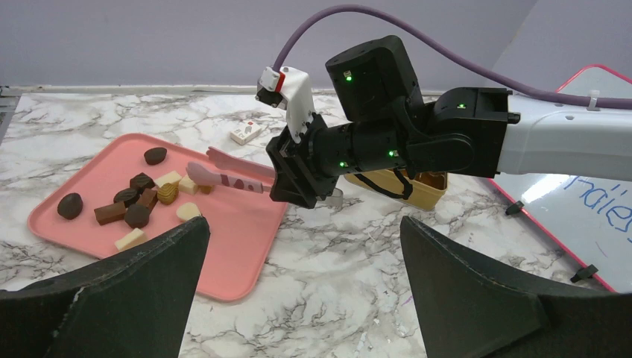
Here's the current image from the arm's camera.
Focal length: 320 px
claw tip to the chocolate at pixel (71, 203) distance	16.8 inches
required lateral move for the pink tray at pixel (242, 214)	left
